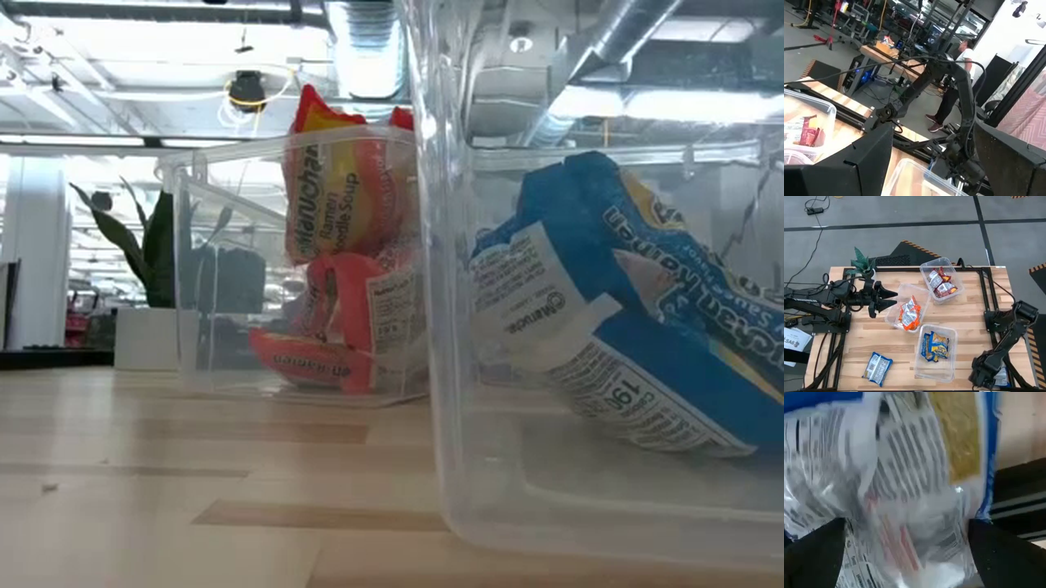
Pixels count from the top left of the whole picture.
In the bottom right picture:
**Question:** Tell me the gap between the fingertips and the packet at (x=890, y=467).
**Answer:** 3.4 cm

